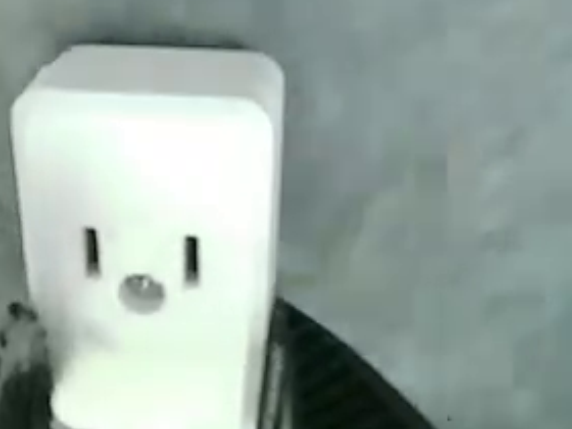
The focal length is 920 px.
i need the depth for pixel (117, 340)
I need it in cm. 11.0 cm.
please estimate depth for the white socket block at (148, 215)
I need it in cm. 10.1 cm.
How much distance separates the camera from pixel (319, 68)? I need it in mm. 114 mm.
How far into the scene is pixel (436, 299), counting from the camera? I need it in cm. 12.8 cm.
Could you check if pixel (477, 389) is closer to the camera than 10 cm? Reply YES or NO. NO.
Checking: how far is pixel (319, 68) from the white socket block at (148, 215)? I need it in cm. 3.0 cm.
